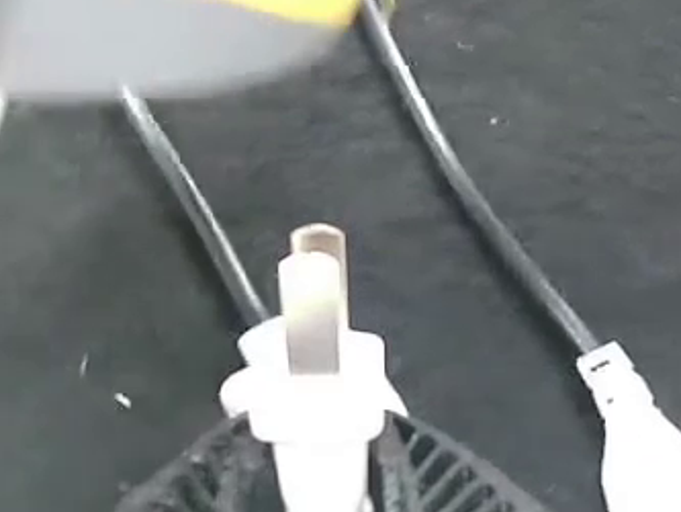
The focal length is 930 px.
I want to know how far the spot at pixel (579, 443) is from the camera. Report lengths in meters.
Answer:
I'd say 0.185 m.
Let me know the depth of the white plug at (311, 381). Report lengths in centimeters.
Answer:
11.9 cm.
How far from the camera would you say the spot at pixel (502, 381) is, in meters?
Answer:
Somewhere near 0.188 m.
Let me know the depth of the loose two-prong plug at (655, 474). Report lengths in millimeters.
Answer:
Its depth is about 175 mm.
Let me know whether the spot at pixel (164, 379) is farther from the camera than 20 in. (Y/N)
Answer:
N.
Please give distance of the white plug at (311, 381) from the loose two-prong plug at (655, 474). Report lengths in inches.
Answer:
I get 3.5 in.
